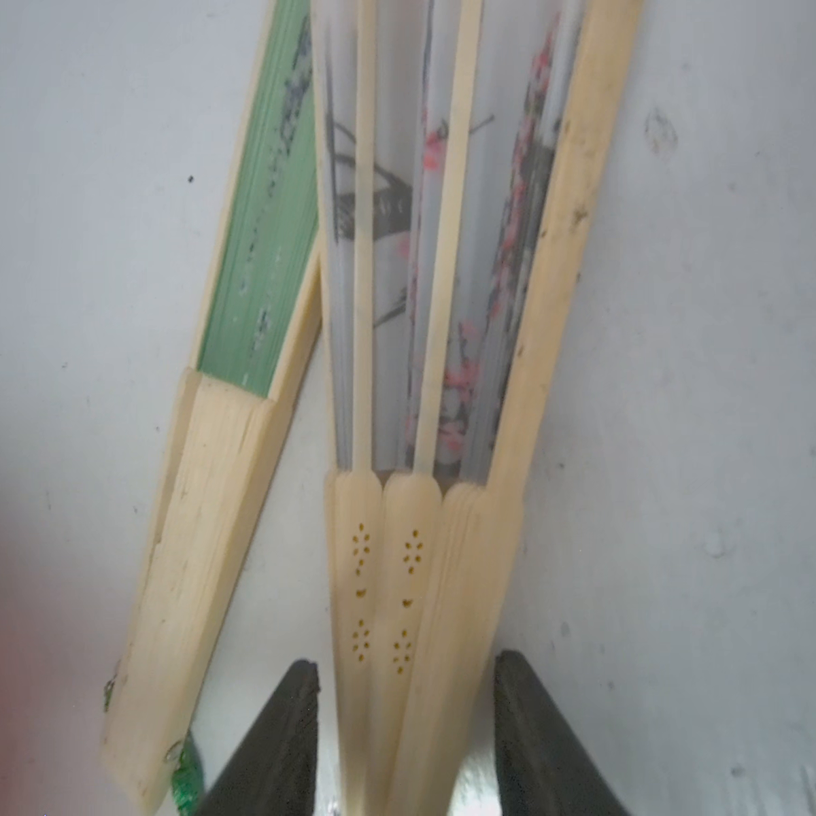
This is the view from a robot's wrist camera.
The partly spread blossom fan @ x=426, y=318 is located 0.07 m from the end effector's fingertips.
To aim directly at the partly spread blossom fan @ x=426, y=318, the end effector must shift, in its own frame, up.
